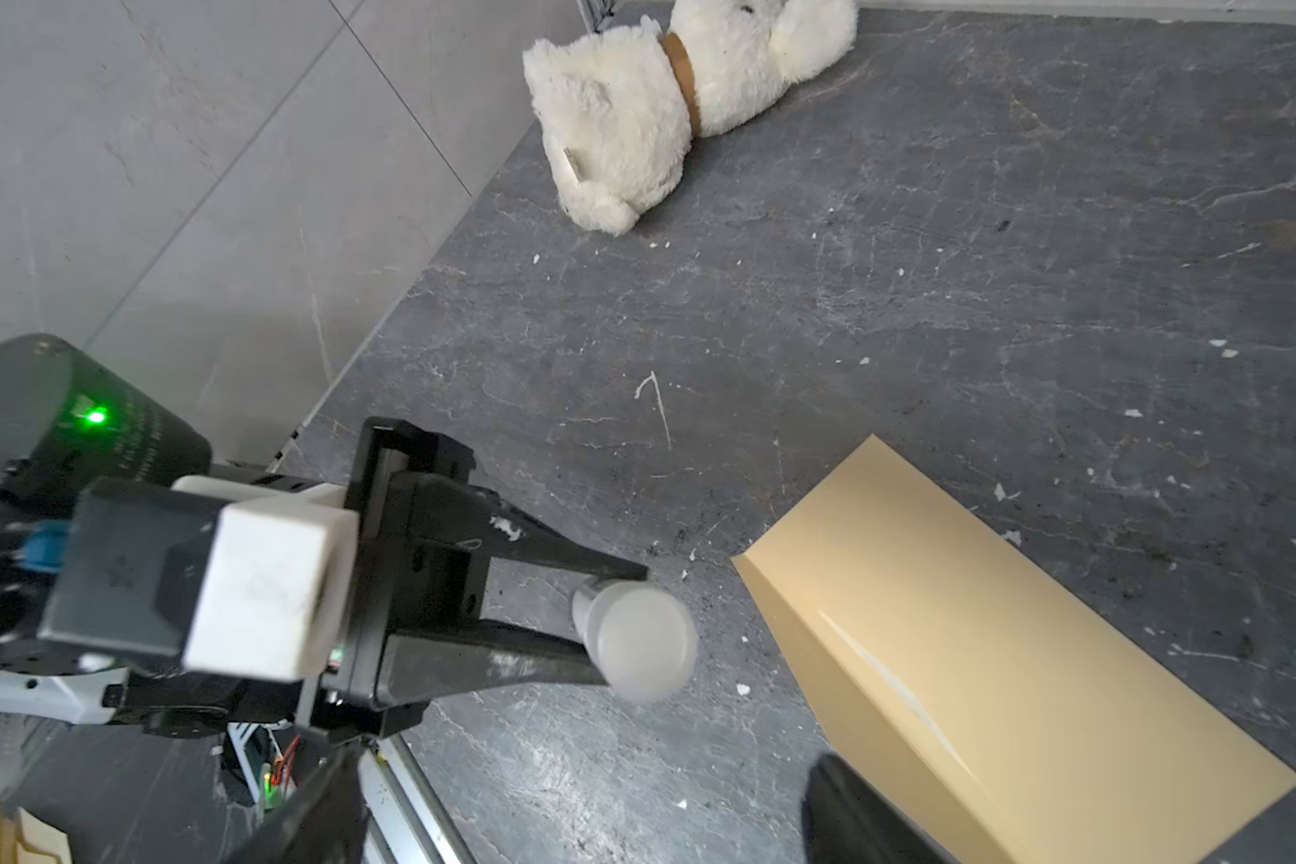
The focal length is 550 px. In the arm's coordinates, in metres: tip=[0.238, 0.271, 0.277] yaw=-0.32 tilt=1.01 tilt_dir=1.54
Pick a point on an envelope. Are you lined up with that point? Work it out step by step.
Envelope: pixel (1008, 685)
Where the gripper would land if lowered straight down: (775, 768)
Error right in the image: about 0.120 m
Error up in the image: about 0.035 m
Image right, in the arm's axes = (cos(yaw), sin(yaw)) = (cos(-0.32), sin(-0.32)) = (0.949, -0.315)
Image up, in the arm's axes = (-sin(yaw), cos(yaw)) = (0.315, 0.949)
Move = error right * image right + error up * image up = 0.120 * (0.949, -0.315) + 0.035 * (0.315, 0.949) = (0.125, -0.005) m
Goal = tip + move = (0.238, 0.271) + (0.125, -0.005) = (0.363, 0.266) m
Distance to move = sqrt(0.125^2 + (-0.005)^2) = 0.125 m
Lined up (within 0.02 m)? 0.125 >= 0.02, so no
